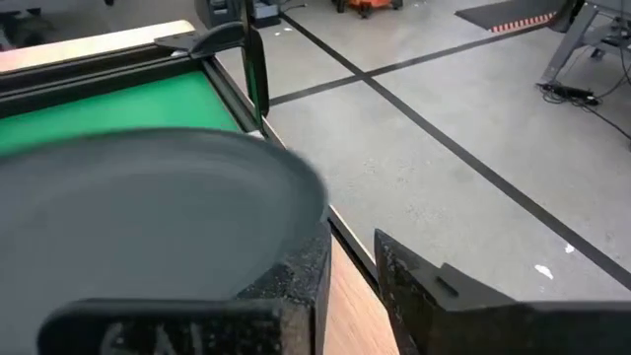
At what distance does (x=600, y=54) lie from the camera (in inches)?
85.07

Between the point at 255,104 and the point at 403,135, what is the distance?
1.479m

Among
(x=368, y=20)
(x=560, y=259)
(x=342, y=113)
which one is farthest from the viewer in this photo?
(x=368, y=20)

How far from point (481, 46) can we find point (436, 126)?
1.122 metres

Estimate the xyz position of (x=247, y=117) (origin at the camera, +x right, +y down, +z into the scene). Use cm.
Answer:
(-6.9, -6.2, 32.2)

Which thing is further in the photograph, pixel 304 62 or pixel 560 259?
pixel 304 62

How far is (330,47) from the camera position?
2.296 metres

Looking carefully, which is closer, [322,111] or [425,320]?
[425,320]

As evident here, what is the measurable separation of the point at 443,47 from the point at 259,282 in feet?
8.601

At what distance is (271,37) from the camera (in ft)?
7.853

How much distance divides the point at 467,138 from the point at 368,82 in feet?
2.291

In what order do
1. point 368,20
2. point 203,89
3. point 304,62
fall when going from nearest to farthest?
point 203,89, point 304,62, point 368,20

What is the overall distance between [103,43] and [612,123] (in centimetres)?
228.4

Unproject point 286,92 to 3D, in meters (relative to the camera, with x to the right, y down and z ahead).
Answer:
(-0.177, -0.514, 1.885)

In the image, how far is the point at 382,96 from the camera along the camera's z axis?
1.875 metres

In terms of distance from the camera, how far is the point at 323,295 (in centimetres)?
8.2

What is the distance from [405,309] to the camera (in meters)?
0.074

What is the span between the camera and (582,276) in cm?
110.8

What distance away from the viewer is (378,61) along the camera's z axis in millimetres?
2152

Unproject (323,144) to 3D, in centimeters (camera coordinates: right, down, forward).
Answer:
(3.7, -17.1, 157.6)

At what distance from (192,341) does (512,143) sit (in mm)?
1861

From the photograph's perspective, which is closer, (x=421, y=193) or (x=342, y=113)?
(x=421, y=193)

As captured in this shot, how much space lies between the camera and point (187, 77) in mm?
396
